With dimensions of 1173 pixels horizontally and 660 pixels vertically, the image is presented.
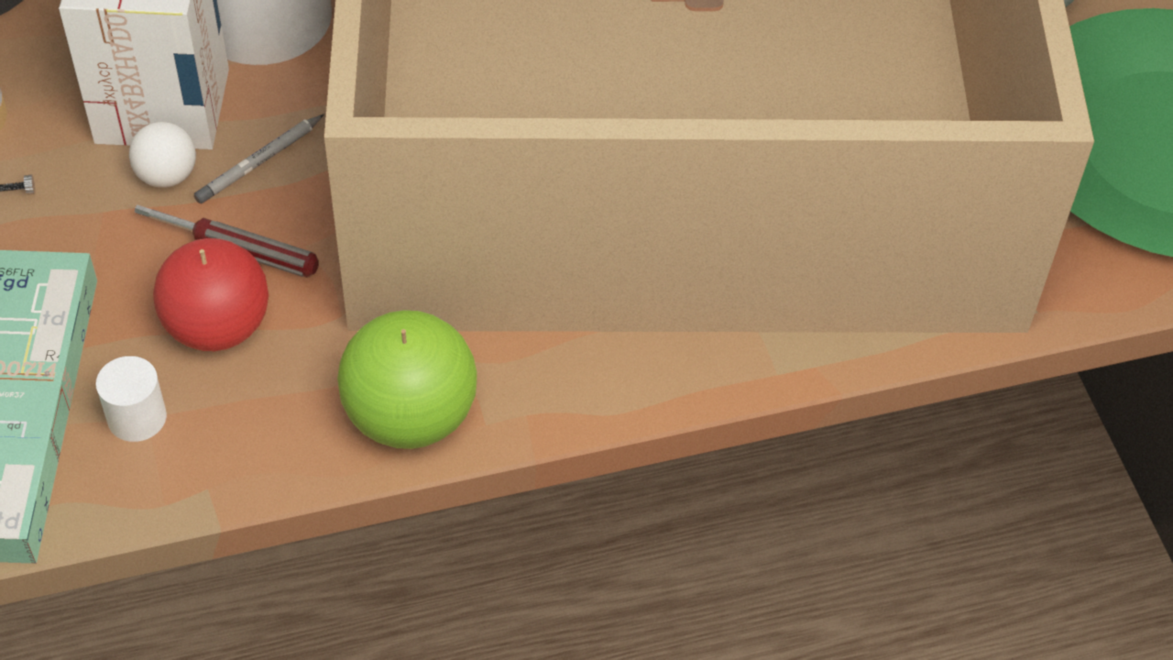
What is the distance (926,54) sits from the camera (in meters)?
1.310

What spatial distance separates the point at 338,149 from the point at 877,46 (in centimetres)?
42.9

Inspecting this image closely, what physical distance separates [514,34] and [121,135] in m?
0.261

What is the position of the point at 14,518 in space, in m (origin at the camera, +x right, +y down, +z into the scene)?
(-0.303, 0.100, 1.060)

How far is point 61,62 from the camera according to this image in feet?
4.235

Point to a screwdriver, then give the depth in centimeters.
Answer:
[246,240], 118.9 centimeters

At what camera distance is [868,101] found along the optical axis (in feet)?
4.213

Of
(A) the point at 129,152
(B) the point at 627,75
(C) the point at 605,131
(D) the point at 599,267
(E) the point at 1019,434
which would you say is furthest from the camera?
(E) the point at 1019,434

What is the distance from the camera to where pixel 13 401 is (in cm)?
110.4

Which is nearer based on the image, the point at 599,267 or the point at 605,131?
the point at 605,131

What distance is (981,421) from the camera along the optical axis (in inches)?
86.20

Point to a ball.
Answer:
[162, 154]

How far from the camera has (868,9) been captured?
133.3 centimetres

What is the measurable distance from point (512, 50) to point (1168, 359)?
968mm

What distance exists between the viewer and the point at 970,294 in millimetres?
1151

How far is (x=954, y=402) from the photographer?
86.73 inches

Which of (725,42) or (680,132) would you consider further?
(725,42)

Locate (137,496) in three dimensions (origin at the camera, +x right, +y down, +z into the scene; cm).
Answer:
(-24.7, 9.1, 110.2)

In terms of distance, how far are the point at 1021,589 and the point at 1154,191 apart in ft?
2.958
